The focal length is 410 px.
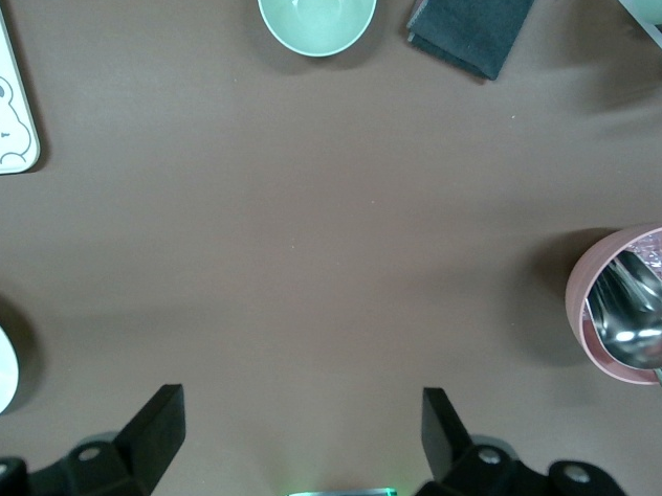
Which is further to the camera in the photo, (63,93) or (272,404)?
(272,404)

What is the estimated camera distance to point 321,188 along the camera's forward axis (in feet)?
1.67

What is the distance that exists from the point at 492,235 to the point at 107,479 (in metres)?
0.51

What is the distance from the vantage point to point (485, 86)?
0.48m

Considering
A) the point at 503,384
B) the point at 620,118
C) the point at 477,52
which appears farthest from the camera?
the point at 503,384

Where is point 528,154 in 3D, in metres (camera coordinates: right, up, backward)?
(0.245, 0.116, -0.498)

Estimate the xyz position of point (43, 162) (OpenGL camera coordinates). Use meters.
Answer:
(-0.357, 0.106, -0.501)

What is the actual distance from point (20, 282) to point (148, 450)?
0.56 m

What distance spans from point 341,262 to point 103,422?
17.12 inches

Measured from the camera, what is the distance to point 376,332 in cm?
56.2

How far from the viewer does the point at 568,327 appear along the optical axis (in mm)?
560

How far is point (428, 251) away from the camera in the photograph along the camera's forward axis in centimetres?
53.2

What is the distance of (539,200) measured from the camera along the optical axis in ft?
1.69

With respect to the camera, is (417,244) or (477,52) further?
(417,244)

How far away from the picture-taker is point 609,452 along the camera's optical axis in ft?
2.02

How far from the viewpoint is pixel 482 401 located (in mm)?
592

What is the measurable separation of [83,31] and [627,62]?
2.075 ft

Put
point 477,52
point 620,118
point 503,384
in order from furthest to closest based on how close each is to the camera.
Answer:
point 503,384, point 620,118, point 477,52

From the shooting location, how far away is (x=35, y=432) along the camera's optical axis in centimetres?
60.7

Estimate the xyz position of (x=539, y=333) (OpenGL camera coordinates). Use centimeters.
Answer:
(29.3, -12.0, -56.3)

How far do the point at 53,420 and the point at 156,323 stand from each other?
0.23m

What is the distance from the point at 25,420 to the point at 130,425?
65.4cm

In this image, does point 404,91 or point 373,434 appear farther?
point 373,434
